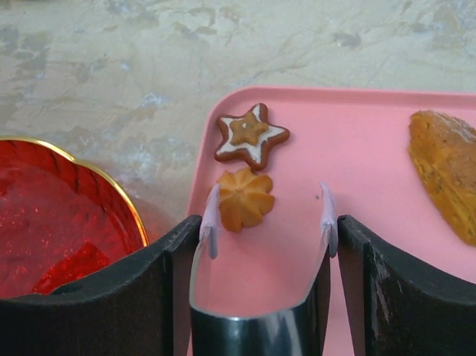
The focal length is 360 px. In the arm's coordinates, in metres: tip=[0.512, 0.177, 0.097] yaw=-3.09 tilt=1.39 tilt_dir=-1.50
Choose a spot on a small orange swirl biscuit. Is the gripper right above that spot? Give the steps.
Small orange swirl biscuit: at (245, 198)
Spot straight below the gripper: (286, 267)
Offset right in the picture: about -0.023 m
Offset up in the picture: about 0.041 m
Picture right, in the arm's axes = (cos(yaw), sin(yaw)) = (cos(-3.09), sin(-3.09)) = (-0.999, -0.052)
Picture up, in the arm's axes = (-sin(yaw), cos(yaw)) = (0.052, -0.999)
Move = offset right * picture right + offset up * picture up = -0.023 * (-0.999, -0.052) + 0.041 * (0.052, -0.999) = (0.025, -0.040) m
Goal = tip + move = (0.512, 0.177) + (0.025, -0.040) = (0.537, 0.137) m
Distance to move = sqrt(0.025^2 + (-0.040)^2) = 0.047 m
Lined up (within 0.02 m)? 0.047 >= 0.02, so no
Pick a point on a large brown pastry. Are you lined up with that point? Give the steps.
Large brown pastry: at (473, 180)
Spot straight below the gripper: (286, 267)
Offset right in the picture: about 0.109 m
Offset up in the picture: about 0.039 m
Picture right, in the arm's axes = (cos(yaw), sin(yaw)) = (cos(-3.09), sin(-3.09)) = (-0.999, -0.052)
Picture up, in the arm's axes = (-sin(yaw), cos(yaw)) = (0.052, -0.999)
Move = offset right * picture right + offset up * picture up = 0.109 * (-0.999, -0.052) + 0.039 * (0.052, -0.999) = (-0.107, -0.045) m
Goal = tip + move = (0.512, 0.177) + (-0.107, -0.045) = (0.405, 0.132) m
Distance to move = sqrt((-0.107)^2 + (-0.045)^2) = 0.116 m
Lined up (within 0.02 m)? 0.116 >= 0.02, so no
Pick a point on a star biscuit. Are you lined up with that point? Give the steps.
Star biscuit: at (250, 135)
Spot straight below the gripper: (286, 267)
Offset right in the picture: about -0.020 m
Offset up in the picture: about 0.084 m
Picture right, in the arm's axes = (cos(yaw), sin(yaw)) = (cos(-3.09), sin(-3.09)) = (-0.999, -0.052)
Picture up, in the arm's axes = (-sin(yaw), cos(yaw)) = (0.052, -0.999)
Move = offset right * picture right + offset up * picture up = -0.020 * (-0.999, -0.052) + 0.084 * (0.052, -0.999) = (0.024, -0.083) m
Goal = tip + move = (0.512, 0.177) + (0.024, -0.083) = (0.536, 0.094) m
Distance to move = sqrt(0.024^2 + (-0.083)^2) = 0.086 m
Lined up (within 0.02 m)? 0.086 >= 0.02, so no
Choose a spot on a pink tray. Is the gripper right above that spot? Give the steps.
Pink tray: at (379, 140)
Spot straight below the gripper: (286, 267)
Offset right in the picture: about 0.065 m
Offset up in the picture: about 0.084 m
Picture right, in the arm's axes = (cos(yaw), sin(yaw)) = (cos(-3.09), sin(-3.09)) = (-0.999, -0.052)
Picture up, in the arm's axes = (-sin(yaw), cos(yaw)) = (0.052, -0.999)
Move = offset right * picture right + offset up * picture up = 0.065 * (-0.999, -0.052) + 0.084 * (0.052, -0.999) = (-0.061, -0.087) m
Goal = tip + move = (0.512, 0.177) + (-0.061, -0.087) = (0.451, 0.090) m
Distance to move = sqrt((-0.061)^2 + (-0.087)^2) = 0.106 m
Lined up (within 0.02 m)? 0.106 >= 0.02, so no
